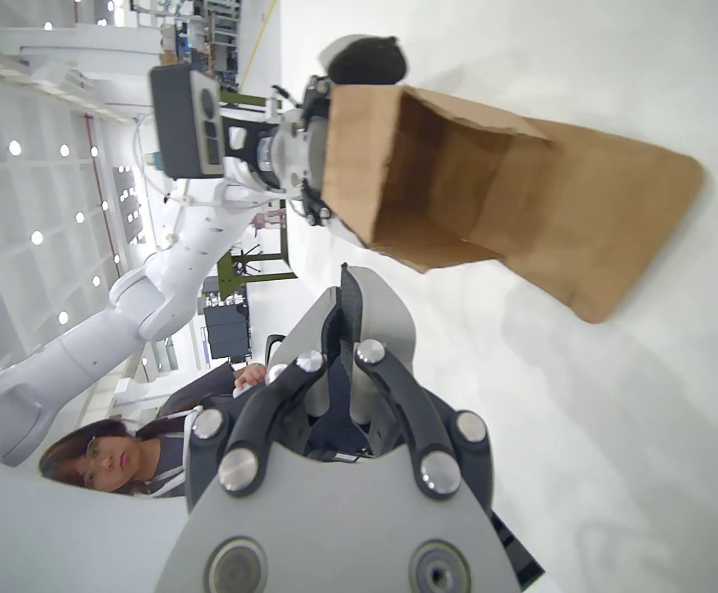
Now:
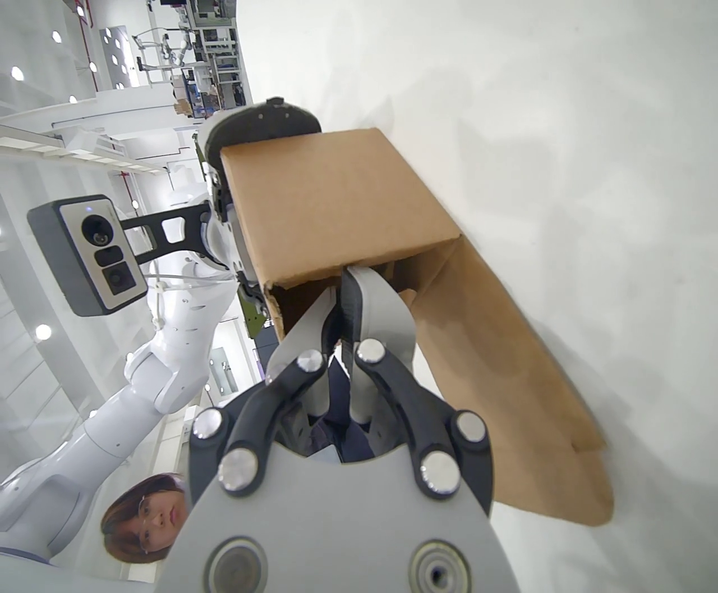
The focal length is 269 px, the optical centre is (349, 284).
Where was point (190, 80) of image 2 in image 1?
[182, 32]
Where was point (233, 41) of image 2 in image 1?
[237, 4]
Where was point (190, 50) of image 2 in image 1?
[190, 2]
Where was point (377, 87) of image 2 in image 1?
[450, 57]
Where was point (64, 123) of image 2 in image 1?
[34, 49]
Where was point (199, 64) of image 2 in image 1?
[196, 18]
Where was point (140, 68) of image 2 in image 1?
[131, 8]
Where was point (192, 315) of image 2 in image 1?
[207, 237]
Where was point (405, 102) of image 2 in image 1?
[474, 69]
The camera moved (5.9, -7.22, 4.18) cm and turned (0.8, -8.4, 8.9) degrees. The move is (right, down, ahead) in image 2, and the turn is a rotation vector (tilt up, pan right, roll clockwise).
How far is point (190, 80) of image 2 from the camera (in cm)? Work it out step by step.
Match in image 1: (182, 32)
Lens distortion: too large to triangulate
Depth by eye ≈ 418.8 cm
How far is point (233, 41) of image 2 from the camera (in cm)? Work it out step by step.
Match in image 1: (237, 4)
Lens distortion: too large to triangulate
Depth by eye ≈ 370.4 cm
